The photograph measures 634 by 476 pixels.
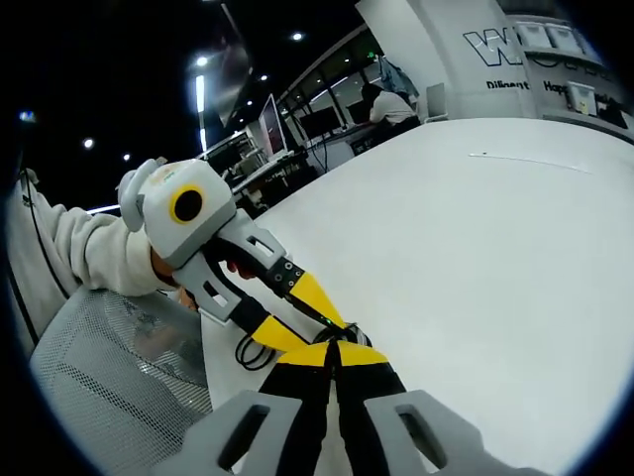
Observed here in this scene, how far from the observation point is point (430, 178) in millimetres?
326

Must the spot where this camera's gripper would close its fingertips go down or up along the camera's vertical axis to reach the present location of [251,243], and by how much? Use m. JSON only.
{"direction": "up", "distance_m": 0.062}

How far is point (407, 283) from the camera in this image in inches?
6.84

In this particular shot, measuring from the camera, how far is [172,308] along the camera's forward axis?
256 millimetres

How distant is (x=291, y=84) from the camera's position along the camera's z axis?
3670mm

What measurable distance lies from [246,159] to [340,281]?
4.03m

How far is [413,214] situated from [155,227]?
27.5 cm

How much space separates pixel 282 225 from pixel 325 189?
0.523 feet

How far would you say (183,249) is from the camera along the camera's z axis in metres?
0.13

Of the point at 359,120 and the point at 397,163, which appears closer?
the point at 397,163

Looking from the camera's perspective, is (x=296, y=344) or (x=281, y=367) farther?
(x=296, y=344)

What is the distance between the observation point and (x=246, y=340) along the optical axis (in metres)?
0.20

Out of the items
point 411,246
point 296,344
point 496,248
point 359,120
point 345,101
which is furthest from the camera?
point 345,101

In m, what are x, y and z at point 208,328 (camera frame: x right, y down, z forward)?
(-0.162, 0.118, 0.244)

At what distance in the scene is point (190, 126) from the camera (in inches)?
127.73

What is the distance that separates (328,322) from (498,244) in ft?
0.56

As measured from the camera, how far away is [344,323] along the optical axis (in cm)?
13.9

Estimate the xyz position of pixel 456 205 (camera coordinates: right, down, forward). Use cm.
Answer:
(16.8, -4.9, 22.9)

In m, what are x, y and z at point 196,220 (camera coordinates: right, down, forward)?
(-0.093, -0.017, 0.131)

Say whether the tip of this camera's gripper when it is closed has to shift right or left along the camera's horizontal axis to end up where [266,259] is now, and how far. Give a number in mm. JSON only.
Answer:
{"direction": "left", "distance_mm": 47}

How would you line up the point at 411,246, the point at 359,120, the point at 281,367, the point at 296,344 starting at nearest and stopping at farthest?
1. the point at 281,367
2. the point at 296,344
3. the point at 411,246
4. the point at 359,120

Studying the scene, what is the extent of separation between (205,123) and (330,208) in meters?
4.75

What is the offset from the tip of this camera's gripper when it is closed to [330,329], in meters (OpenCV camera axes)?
(0.000, 0.000, 0.019)

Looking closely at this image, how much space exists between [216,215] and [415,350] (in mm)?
175

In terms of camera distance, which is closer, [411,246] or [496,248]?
[496,248]

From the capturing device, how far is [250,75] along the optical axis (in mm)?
455

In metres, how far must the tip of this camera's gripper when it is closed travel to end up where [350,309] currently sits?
0.06
